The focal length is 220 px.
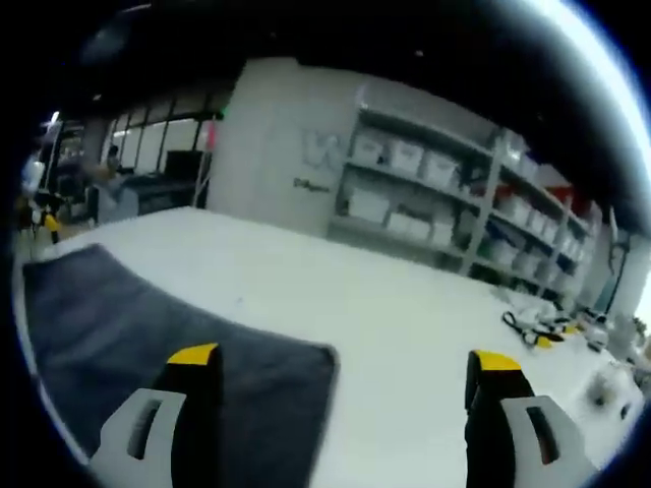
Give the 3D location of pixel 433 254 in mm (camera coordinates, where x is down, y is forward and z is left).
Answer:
(15, 2828, -1329)

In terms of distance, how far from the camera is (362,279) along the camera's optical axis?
631 millimetres

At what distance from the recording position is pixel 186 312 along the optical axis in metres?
0.287

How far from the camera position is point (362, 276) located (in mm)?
651

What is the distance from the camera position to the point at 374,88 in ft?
7.774

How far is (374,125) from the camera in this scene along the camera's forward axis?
2306 mm

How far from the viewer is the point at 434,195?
2722 millimetres

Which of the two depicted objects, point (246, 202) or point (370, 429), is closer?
point (370, 429)

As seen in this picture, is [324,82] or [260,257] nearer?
[260,257]

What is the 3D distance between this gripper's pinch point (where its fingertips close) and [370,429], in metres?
0.165

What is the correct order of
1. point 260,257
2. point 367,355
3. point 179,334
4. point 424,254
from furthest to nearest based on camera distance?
1. point 424,254
2. point 260,257
3. point 367,355
4. point 179,334

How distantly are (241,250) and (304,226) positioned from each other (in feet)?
8.173

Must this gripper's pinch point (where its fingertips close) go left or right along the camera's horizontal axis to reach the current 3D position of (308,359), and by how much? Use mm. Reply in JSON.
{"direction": "left", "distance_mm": 55}

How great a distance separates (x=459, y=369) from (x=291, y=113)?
332.0 cm

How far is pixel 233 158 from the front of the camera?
110.66 inches

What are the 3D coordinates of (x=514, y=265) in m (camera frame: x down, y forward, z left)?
(0.187, 2.504, -2.678)

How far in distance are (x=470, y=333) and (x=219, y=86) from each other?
16.302ft

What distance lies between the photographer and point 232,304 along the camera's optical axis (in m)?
0.357

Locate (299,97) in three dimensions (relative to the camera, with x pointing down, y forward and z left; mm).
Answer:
(-2276, 2504, 569)

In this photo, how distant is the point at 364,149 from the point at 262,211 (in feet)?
5.658

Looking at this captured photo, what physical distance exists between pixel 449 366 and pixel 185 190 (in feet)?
10.487

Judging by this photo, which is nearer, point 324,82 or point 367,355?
point 367,355

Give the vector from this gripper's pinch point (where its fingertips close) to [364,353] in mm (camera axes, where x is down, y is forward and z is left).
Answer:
(108, 199, -31)

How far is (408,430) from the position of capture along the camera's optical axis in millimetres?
190

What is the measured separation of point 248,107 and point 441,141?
9.219 ft

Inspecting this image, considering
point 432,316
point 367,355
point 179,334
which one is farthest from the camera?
point 432,316

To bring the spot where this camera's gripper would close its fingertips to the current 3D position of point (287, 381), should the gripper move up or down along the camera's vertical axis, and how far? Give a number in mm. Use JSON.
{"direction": "down", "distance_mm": 108}
